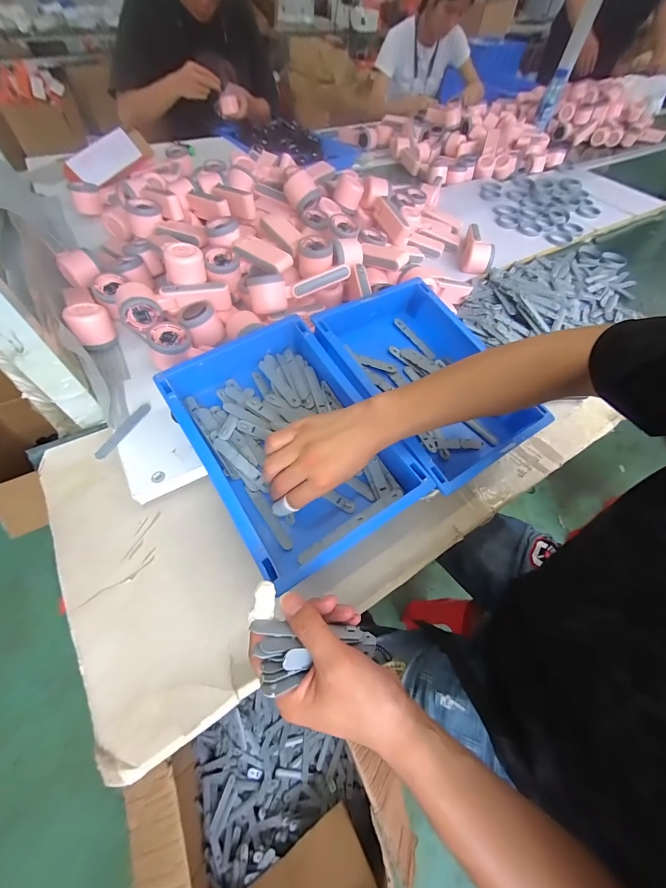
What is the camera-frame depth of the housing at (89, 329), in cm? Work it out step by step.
Opposite edges: (65, 324), (114, 325)
Physical span parallel to the image plane ≈ 7.7 cm
Apparent span = √((114 − 65)² + (325 − 324)²) = 49 px
Focal length ≈ 330 px
Depth = focal length × physical span / apparent span = 330 × 7.7 / 49 = 51.9 cm
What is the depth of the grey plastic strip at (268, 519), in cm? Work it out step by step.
Opposite edges: (251, 490), (290, 550)
Physical span parallel to the image plane ≈ 8.8 cm
Apparent span = √((290 − 251)² + (550 − 490)²) = 72 px
Depth = focal length × physical span / apparent span = 330 × 8.8 / 72 = 40.3 cm
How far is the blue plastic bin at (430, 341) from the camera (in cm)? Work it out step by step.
Opposite edges: (354, 301), (489, 467)
Physical span parallel to the image plane ≈ 32.0 cm
Apparent span = √((489 − 354)² + (467 − 301)²) = 214 px
Depth = focal length × physical span / apparent span = 330 × 32.0 / 214 = 49.3 cm
